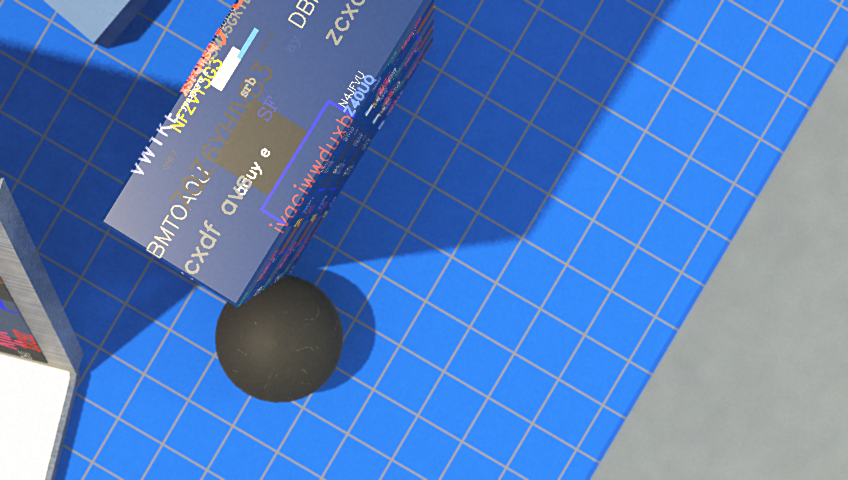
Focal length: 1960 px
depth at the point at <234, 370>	64.9 cm
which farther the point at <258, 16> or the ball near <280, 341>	the ball near <280, 341>
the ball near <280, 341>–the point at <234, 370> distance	2.0 cm
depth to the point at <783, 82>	68.1 cm
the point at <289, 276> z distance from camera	65.8 cm
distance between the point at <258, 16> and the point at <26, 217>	22.3 cm
